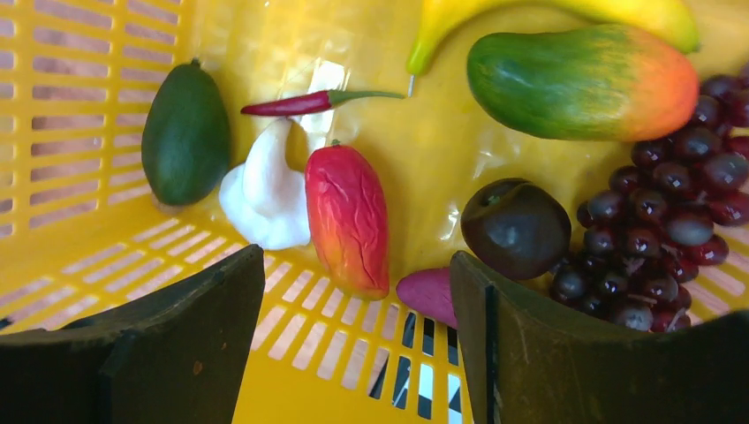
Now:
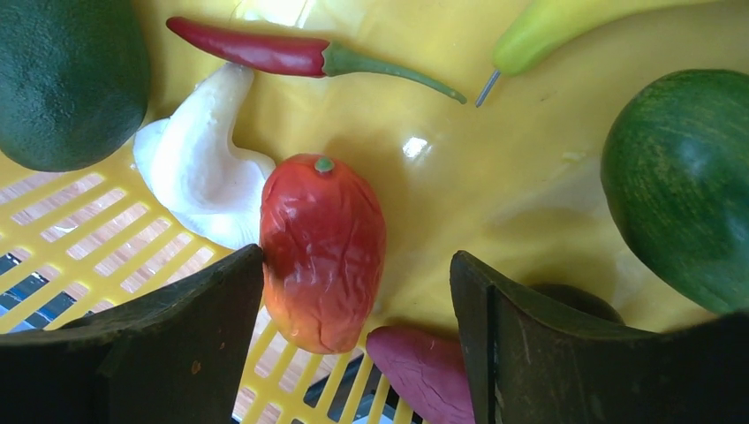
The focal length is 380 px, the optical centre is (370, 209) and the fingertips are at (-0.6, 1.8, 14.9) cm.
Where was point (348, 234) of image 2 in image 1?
[360, 190]
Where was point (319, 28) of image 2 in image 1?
[322, 88]
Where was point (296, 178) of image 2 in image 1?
[322, 155]
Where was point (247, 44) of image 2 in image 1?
[286, 103]
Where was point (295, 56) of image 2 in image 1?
[313, 100]
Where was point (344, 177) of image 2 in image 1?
[350, 150]
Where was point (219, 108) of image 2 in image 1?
[275, 142]
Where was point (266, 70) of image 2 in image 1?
[298, 113]
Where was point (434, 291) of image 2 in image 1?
[430, 236]
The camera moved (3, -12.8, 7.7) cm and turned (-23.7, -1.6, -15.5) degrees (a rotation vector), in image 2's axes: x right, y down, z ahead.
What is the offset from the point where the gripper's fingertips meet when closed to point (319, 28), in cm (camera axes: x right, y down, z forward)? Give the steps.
Match in image 1: (322, 88)
Lens distortion: small
Without the rotation = (322, 88) rotated by (23.7, 1.6, 15.5) degrees = (390, -133)
Shift in y = -133 - 28 = -161 px
Pixels from centre = -133 - 209 = -342 px
Depth = (focal length × move down - pixels from centre × move ahead) / shift = (380 × (-12.8) - (-342) × 7.7) / (-161) = (-4864 - (-2633.4)) / (-161) = -2230.6 / (-161) = 13.9 cm
Right of the camera = (x - centre x) × depth / focal length = (319 - 370) × 13.9 / 380 = -1.9 cm
Down from the camera = (y - centre y) × depth / focal length = (28 - 209) × 13.9 / 380 = -6.6 cm
Offset = (right, down, depth) - fingertips = (-1.9, -6.6, 13.9) - (-0.6, 1.8, 14.9) = (-1.3, -8.4, -1.0) cm
Between the fingers? no
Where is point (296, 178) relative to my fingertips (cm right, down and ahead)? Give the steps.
Match in image 1: (322, 155)
Lens distortion: small
Without the rotation = (322, 155) rotated by (23.7, 1.6, 15.5) degrees = (368, -36)
Shift in y = -36 - 178 = -214 px
Pixels from centre = -36 - 209 = -245 px
Depth = (focal length × move down - pixels from centre × move ahead) / shift = (380 × (-12.8) - (-245) × 7.7) / (-214) = (-4864 - (-1886.5)) / (-214) = -2977.5 / (-214) = 13.9 cm
Right of the camera = (x - centre x) × depth / focal length = (296 - 370) × 13.9 / 380 = -2.7 cm
Down from the camera = (y - centre y) × depth / focal length = (178 - 209) × 13.9 / 380 = -1.1 cm
Offset = (right, down, depth) - fingertips = (-2.7, -1.1, 13.9) - (-0.6, 1.8, 14.9) = (-2.1, -2.9, -1.0) cm
Between the fingers? no
